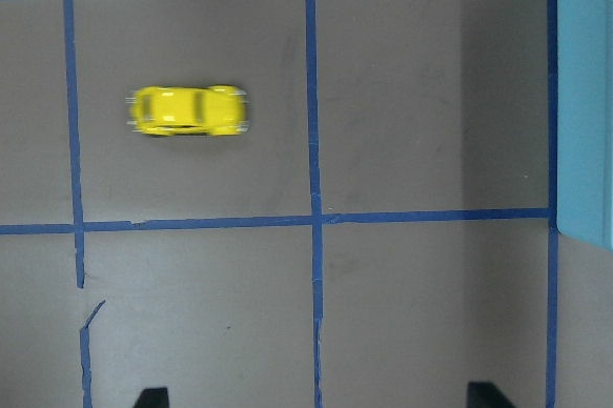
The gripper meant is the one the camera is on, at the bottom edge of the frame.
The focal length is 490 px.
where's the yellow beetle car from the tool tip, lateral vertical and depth Move 5.0 in left, 5.2 in up and 12.8 in forward.
